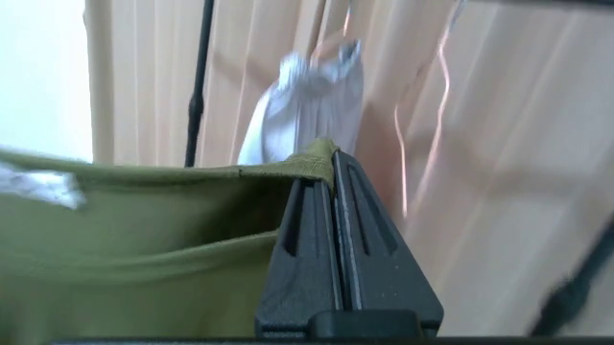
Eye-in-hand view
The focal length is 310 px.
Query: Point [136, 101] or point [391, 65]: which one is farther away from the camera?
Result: point [136, 101]
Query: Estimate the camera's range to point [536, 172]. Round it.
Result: 21 inches
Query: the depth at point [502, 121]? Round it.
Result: 21 inches
